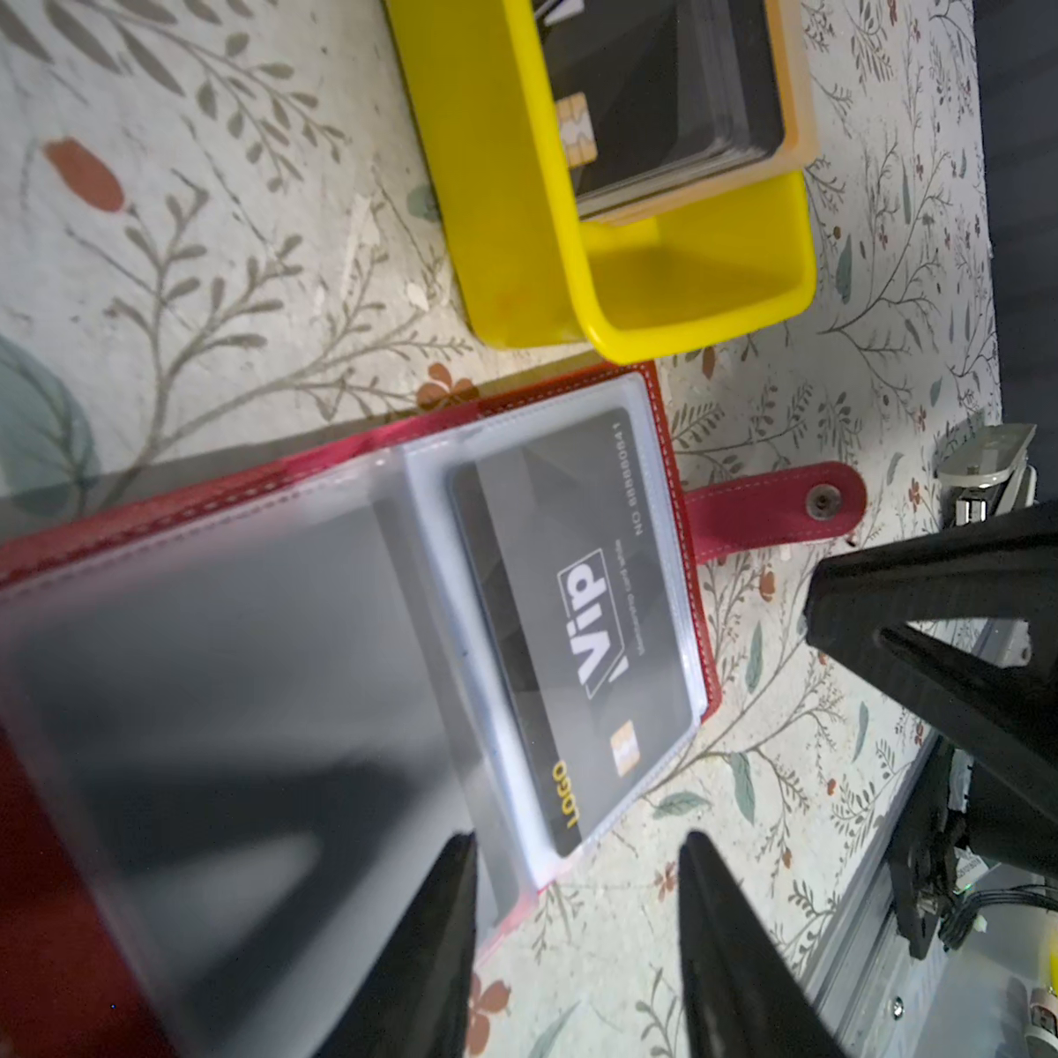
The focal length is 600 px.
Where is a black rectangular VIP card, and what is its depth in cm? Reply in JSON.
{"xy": [554, 512], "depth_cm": 13.2}
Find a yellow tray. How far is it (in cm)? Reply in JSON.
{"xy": [689, 270], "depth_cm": 16.9}
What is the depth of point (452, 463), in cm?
11.3
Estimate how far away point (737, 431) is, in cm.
20.7
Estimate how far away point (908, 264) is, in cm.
34.1
